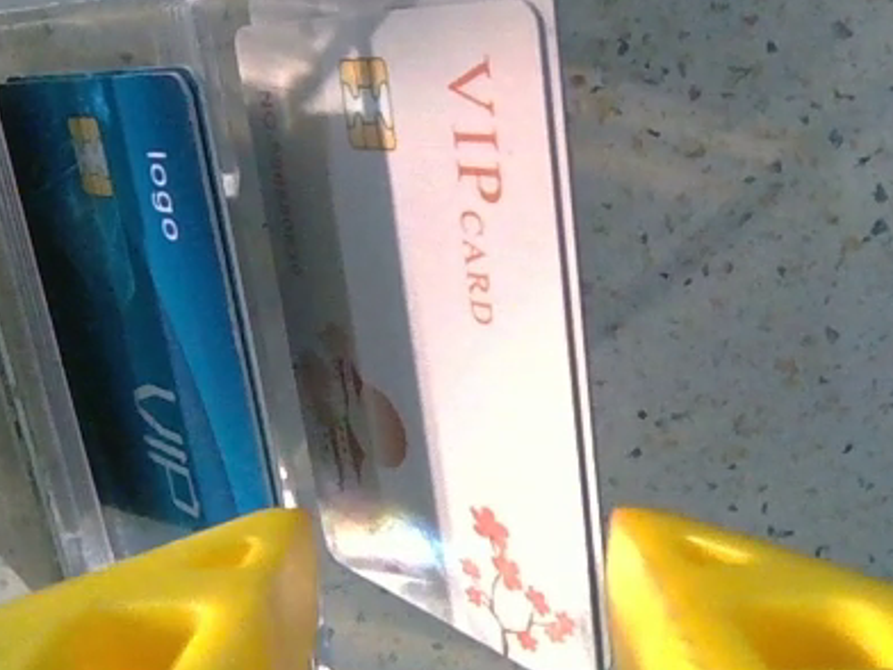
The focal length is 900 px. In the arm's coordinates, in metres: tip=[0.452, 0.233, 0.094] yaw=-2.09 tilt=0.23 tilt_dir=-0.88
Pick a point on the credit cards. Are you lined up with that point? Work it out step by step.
Credit cards: pixel (399, 258)
Spot straight below the gripper: (449, 476)
Offset right in the picture ≈ -0.005 m
Offset up in the picture ≈ 0.026 m
Picture right, in the arm's axes = (cos(yaw), sin(yaw)) = (cos(-2.09), sin(-2.09)) = (-0.496, -0.868)
Picture up, in the arm's axes = (-sin(yaw), cos(yaw)) = (0.868, -0.496)
Move = offset right * picture right + offset up * picture up = -0.005 * (-0.496, -0.868) + 0.026 * (0.868, -0.496) = (0.025, -0.009) m
New position = tip + move = (0.452, 0.233) + (0.025, -0.009) = (0.477, 0.224) m
Distance to move = sqrt(0.025^2 + (-0.009)^2) = 0.027 m
Lined up (within 0.02 m)? 0.027 >= 0.02, so no
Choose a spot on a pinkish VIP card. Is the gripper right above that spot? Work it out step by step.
Pinkish VIP card: pixel (479, 349)
Spot straight below the gripper: (449, 476)
Offset right in the picture ≈ 0.004 m
Offset up in the picture ≈ 0.017 m
Picture right, in the arm's axes = (cos(yaw), sin(yaw)) = (cos(-2.09), sin(-2.09)) = (-0.496, -0.868)
Picture up, in the arm's axes = (-sin(yaw), cos(yaw)) = (0.868, -0.496)
Move = offset right * picture right + offset up * picture up = 0.004 * (-0.496, -0.868) + 0.017 * (0.868, -0.496) = (0.013, -0.012) m
New position = tip + move = (0.452, 0.233) + (0.013, -0.012) = (0.465, 0.221) m
Distance to move = sqrt(0.013^2 + (-0.012)^2) = 0.018 m
Lined up (within 0.02 m)? 0.018 < 0.02, so yes
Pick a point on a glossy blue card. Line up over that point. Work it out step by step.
Glossy blue card: pixel (149, 304)
Spot straight below the gripper: (449, 476)
Offset right in the picture ≈ -0.039 m
Offset up in the picture ≈ 0.017 m
Picture right, in the arm's axes = (cos(yaw), sin(yaw)) = (cos(-2.09), sin(-2.09)) = (-0.496, -0.868)
Picture up, in the arm's axes = (-sin(yaw), cos(yaw)) = (0.868, -0.496)
Move = offset right * picture right + offset up * picture up = -0.039 * (-0.496, -0.868) + 0.017 * (0.868, -0.496) = (0.034, 0.025) m
New position = tip + move = (0.452, 0.233) + (0.034, 0.025) = (0.486, 0.258) m
Distance to move = sqrt(0.034^2 + 0.025^2) = 0.042 m
Lined up before moving (within 0.02 m)? 0.042 >= 0.02, so no
